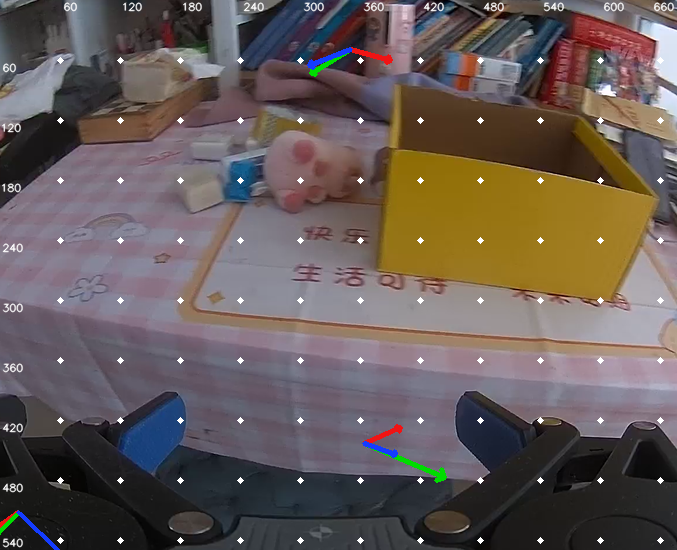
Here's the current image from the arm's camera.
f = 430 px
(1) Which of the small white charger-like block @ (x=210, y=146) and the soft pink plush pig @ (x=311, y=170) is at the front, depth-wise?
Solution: The soft pink plush pig.
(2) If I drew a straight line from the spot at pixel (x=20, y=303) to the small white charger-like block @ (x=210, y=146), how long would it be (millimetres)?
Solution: About 323 mm.
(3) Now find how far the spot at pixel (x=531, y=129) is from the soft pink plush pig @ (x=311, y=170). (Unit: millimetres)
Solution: About 276 mm.
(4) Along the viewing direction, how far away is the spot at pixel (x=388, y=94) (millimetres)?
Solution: About 660 mm.
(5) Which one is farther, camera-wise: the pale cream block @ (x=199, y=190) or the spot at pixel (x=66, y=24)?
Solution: The spot at pixel (x=66, y=24).
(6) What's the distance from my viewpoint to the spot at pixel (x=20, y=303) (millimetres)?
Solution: About 338 mm.
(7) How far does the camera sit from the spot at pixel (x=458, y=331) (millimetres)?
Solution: About 336 mm.
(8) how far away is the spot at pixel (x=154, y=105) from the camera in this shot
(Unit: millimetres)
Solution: About 629 mm.
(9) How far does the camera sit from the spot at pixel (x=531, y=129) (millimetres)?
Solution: About 477 mm.
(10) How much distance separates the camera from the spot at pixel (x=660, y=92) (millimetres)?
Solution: About 690 mm.
